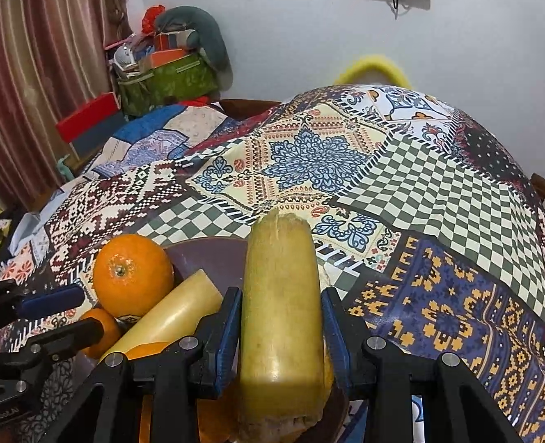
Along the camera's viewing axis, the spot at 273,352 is 8.7 centimetres out.
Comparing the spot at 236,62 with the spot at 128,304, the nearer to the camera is the spot at 128,304.
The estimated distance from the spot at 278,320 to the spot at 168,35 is 165.5 centimetres.
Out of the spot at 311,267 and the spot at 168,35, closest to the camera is the spot at 311,267.
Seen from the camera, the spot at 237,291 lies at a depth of 11.2 centimetres.
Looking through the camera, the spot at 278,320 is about 9.5 centimetres away.
